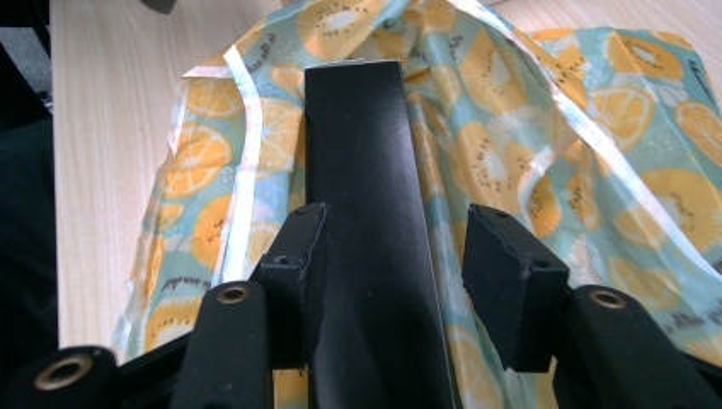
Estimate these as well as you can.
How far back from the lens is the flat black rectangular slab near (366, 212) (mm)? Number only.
152
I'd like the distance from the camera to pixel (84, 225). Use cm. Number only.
21.1
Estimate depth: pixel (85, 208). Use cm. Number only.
21.6
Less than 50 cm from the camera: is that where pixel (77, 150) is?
yes
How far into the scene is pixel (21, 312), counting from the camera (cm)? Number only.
24.6
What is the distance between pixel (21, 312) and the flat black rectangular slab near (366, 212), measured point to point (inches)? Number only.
10.1
